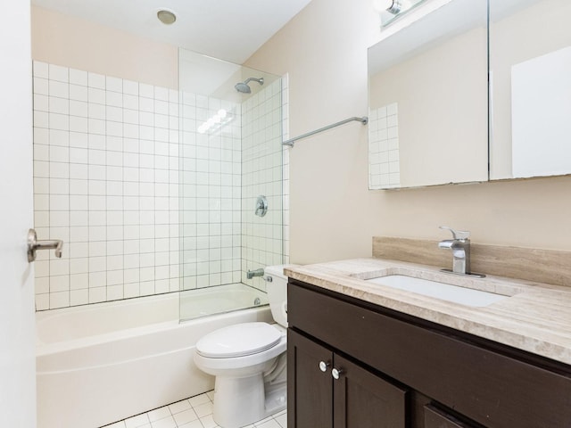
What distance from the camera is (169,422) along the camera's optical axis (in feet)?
5.23

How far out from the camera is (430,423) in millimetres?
662

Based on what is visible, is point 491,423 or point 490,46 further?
point 490,46

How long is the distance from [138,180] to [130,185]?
0.07m

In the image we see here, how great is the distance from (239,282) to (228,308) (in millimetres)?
267

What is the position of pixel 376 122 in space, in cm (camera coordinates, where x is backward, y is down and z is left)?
(-144, -44, -43)

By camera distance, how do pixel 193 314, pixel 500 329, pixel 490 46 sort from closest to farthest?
pixel 500 329, pixel 490 46, pixel 193 314

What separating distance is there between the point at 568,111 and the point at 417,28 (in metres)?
0.67

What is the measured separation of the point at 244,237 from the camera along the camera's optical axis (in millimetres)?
2371

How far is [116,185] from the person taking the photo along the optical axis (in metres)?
2.25

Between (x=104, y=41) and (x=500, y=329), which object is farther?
(x=104, y=41)

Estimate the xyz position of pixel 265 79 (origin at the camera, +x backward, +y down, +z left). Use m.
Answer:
(-2.27, -1.02, 0.15)

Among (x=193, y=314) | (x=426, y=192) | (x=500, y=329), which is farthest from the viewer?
(x=193, y=314)

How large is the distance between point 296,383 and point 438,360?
2.05ft

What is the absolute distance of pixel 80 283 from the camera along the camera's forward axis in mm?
2131

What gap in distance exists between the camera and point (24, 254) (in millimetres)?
705

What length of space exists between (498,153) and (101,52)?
259cm

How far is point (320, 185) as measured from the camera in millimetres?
1831

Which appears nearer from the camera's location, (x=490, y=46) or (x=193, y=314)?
(x=490, y=46)

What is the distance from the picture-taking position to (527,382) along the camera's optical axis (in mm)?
519

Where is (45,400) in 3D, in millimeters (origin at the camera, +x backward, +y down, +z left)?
(-1469, 917, 1175)

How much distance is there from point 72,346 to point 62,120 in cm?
151

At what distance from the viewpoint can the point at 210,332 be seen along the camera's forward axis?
188 cm
